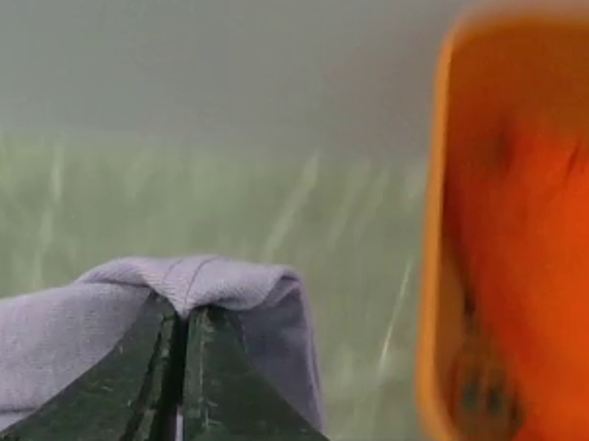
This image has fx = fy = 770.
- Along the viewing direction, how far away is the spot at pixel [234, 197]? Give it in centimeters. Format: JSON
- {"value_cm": 71.8}
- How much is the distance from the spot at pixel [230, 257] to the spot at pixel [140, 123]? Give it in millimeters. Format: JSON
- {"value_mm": 151}
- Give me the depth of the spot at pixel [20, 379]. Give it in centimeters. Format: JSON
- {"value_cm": 14.6}
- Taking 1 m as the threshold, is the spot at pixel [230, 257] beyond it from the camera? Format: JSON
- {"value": false}
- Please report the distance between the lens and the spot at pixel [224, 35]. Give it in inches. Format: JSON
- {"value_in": 24.1}
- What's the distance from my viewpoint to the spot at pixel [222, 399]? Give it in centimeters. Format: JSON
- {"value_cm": 9.1}
